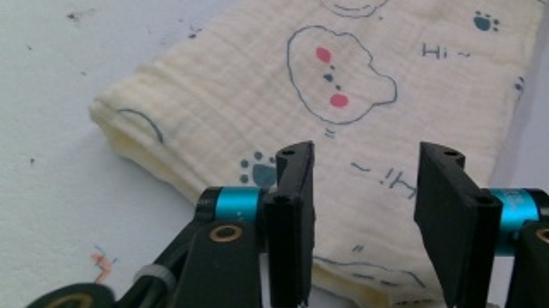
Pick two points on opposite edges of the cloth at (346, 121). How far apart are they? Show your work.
Actual size: about 16.1 cm
Edge pixels: (128, 77), (499, 152)
Size in the image = sqrt((499 - 128)^2 + (152 - 77)^2) = 379 px
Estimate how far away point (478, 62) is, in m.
0.204
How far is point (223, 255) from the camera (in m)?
0.062
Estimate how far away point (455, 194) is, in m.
0.079
